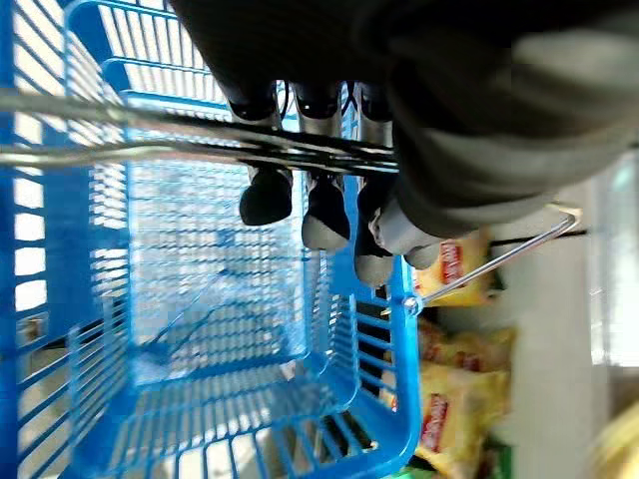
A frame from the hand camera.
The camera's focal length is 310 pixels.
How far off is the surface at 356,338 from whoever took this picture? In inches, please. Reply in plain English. It's 12.8 inches away.
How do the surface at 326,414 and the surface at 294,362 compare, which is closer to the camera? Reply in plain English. It looks like the surface at 326,414 is nearer.
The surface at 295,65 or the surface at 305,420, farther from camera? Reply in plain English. The farther one is the surface at 305,420.
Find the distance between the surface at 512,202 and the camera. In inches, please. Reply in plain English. Somewhere near 2.6 inches.
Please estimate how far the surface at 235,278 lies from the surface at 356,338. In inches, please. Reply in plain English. Straight line: 6.5 inches.
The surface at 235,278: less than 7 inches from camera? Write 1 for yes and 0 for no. 0
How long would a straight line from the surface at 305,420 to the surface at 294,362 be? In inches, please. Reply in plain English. I'd say 4.4 inches.
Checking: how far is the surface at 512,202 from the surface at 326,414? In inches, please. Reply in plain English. About 11.8 inches apart.
